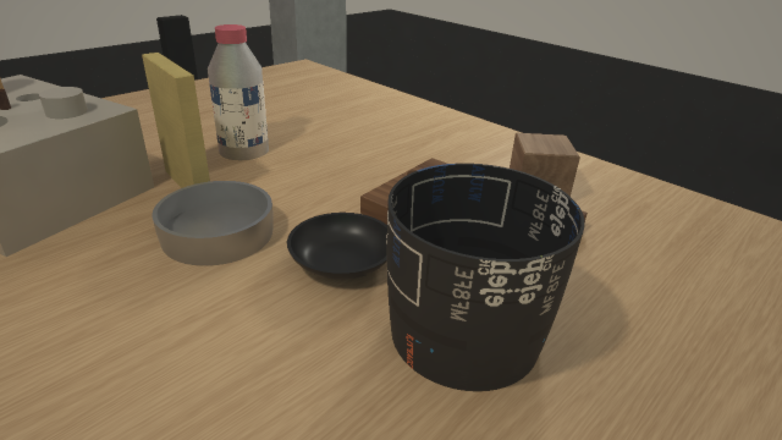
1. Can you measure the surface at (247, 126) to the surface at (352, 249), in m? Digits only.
0.214
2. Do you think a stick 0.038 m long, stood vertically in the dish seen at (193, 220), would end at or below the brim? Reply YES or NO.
NO
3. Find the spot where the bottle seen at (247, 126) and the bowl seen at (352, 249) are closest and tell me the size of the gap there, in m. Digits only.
0.174
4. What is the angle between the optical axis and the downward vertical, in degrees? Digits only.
59
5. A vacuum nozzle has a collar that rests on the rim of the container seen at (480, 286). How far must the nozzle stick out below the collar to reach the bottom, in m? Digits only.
0.097
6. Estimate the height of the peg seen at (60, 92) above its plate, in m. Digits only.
0.018
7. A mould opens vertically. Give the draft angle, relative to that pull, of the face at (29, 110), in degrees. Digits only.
90
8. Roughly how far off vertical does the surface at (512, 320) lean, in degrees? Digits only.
3
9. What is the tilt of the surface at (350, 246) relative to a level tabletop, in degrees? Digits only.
2
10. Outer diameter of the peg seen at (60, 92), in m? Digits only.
0.032
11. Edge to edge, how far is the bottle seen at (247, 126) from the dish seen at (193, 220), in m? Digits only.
0.101
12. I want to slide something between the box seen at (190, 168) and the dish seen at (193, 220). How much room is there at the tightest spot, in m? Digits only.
0.008
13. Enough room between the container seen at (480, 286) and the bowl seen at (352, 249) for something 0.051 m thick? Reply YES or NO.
NO
